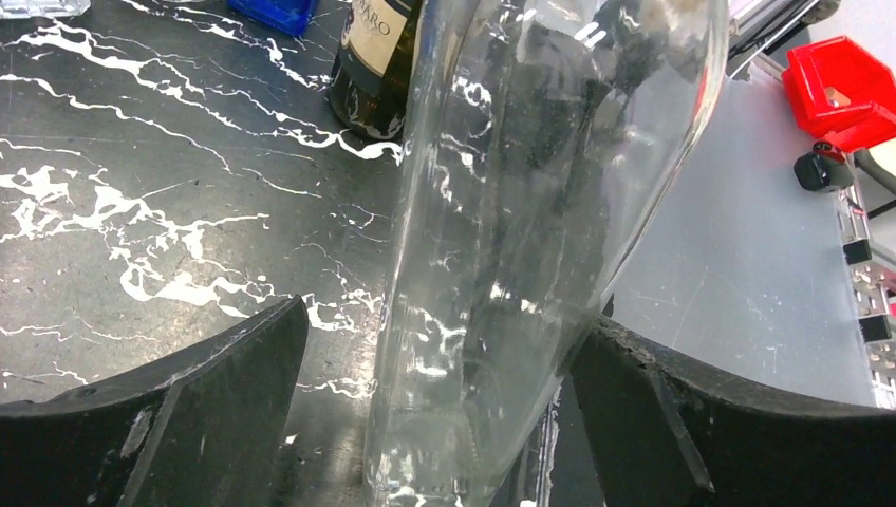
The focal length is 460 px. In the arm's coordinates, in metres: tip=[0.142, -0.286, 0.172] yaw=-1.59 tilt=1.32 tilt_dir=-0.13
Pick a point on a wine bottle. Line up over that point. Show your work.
Wine bottle: at (374, 55)
Where the gripper would land: (432, 312)
Gap right in the image ~ -0.010 m
Gap up in the image ~ 0.184 m
Image right, in the arm's axes = (cos(yaw), sin(yaw)) = (cos(-1.59), sin(-1.59)) = (-0.019, -1.000)
Image up, in the arm's axes = (-sin(yaw), cos(yaw)) = (1.000, -0.019)
Move = gap right * image right + gap up * image up = -0.010 * (-0.019, -1.000) + 0.184 * (1.000, -0.019) = (0.184, 0.007) m
Goal = tip + move = (0.142, -0.286) + (0.184, 0.007) = (0.326, -0.279) m
Length of the move = sqrt(0.184**2 + 0.007**2) = 0.184 m
Already lined up (within 0.02 m)? 0.184 >= 0.02, so no
